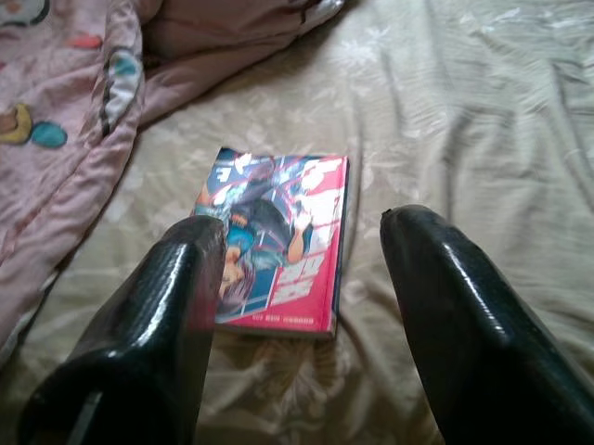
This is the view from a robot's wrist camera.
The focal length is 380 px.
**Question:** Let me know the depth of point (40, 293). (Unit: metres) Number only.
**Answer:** 0.328

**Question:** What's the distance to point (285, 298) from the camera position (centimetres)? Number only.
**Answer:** 30.6

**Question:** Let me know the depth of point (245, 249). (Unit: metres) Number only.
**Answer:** 0.343

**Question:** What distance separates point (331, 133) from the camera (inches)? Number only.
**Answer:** 18.8

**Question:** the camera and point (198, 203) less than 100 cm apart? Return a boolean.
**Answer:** true

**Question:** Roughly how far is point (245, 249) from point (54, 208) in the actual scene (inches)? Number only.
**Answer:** 7.6

